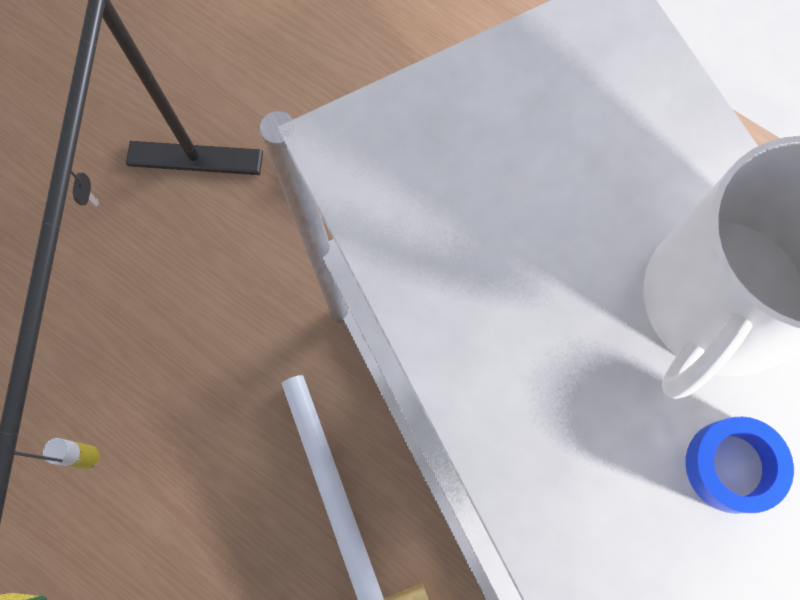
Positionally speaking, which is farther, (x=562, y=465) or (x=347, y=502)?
(x=347, y=502)

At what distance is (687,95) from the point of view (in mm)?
479

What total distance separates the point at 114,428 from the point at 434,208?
0.570 meters

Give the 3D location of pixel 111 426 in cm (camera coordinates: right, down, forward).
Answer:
(-31.7, 13.9, 88.2)

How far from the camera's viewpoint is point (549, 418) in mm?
430

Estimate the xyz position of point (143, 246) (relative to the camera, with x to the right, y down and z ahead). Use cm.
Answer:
(-30.0, -6.2, 93.7)

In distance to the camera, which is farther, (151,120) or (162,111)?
(151,120)

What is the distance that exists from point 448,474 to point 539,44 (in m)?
0.332

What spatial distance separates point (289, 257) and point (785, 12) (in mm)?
1537

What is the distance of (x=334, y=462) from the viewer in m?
0.856

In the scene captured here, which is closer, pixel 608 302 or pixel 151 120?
pixel 608 302

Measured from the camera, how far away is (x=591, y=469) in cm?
42.2

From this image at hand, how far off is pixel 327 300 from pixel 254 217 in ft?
0.602

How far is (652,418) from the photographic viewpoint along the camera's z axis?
429 millimetres

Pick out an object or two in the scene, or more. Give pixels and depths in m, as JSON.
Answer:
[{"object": "mug", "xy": [708, 286], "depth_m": 0.361}]

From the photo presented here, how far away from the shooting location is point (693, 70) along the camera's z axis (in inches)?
19.03

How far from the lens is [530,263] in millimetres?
453

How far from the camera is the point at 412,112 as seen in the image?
1.569ft
